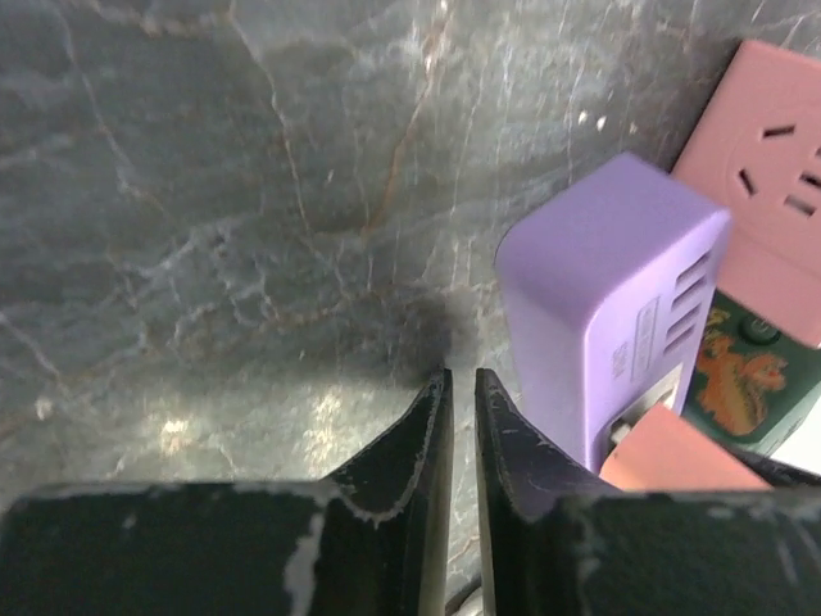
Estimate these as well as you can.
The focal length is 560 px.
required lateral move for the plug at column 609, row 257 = right
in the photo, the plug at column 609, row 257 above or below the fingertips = above
